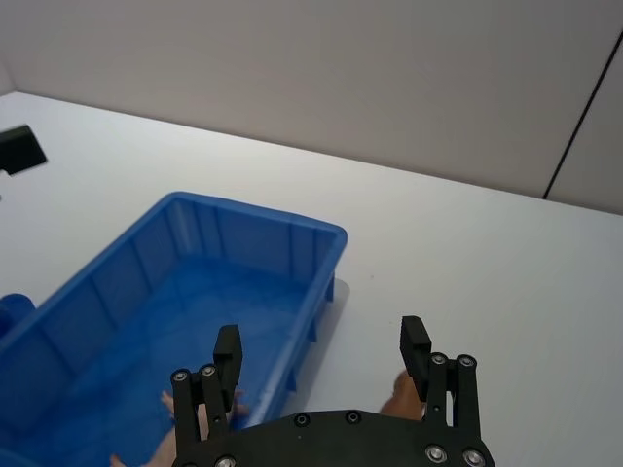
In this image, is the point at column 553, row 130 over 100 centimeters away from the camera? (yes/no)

No

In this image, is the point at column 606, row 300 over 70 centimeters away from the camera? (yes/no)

No

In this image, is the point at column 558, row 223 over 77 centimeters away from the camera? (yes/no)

No

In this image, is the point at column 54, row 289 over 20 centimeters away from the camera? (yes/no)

Yes

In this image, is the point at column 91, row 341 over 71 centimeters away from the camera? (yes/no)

No

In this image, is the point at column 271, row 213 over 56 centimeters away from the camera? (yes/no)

No

